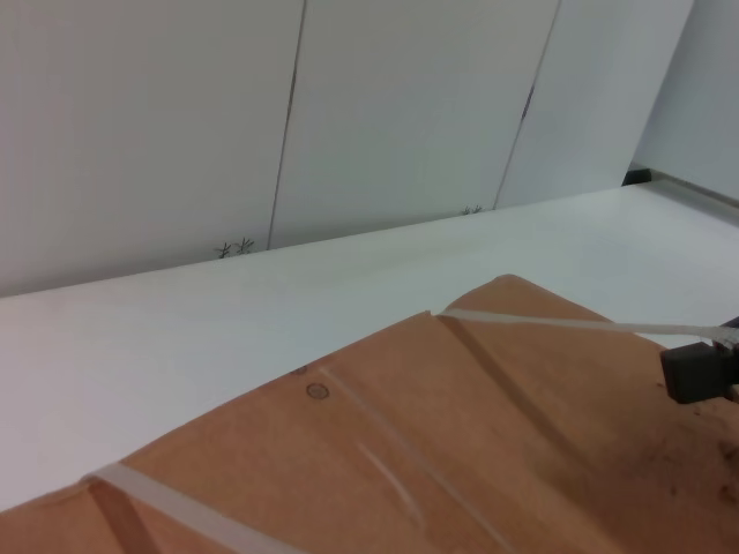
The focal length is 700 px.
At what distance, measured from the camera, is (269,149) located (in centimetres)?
72.3

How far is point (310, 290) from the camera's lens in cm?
69.9

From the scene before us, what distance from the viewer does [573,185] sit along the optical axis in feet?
3.764

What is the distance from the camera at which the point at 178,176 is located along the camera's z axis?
2.189 ft

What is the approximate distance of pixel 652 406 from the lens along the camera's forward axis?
60.0cm

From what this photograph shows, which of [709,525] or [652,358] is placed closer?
[709,525]

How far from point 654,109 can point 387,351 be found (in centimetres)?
88.1

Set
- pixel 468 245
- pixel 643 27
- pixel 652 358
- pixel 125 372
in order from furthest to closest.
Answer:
pixel 643 27 → pixel 468 245 → pixel 652 358 → pixel 125 372

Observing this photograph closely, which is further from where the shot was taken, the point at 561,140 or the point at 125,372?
the point at 561,140

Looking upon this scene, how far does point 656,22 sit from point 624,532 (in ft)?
2.915

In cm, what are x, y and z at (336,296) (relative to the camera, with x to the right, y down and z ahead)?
(-2.5, 1.6, 69.9)

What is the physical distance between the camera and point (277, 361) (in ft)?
1.893

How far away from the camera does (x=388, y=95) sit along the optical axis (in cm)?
79.4

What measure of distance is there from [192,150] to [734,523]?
0.538 metres

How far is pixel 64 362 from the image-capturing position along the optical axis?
20.80 inches

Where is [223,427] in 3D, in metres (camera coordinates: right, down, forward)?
(-0.095, 0.102, 0.485)

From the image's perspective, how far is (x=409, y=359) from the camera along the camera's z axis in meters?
0.606

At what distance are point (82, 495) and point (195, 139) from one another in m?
0.359

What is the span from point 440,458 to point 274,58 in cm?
41.0

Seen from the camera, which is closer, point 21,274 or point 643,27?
point 21,274

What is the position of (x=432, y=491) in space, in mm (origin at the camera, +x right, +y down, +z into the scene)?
(46, 138, 463)

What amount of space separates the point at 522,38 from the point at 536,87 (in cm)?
8.6

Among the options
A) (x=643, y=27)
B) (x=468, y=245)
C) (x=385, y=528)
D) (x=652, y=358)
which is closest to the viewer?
(x=385, y=528)
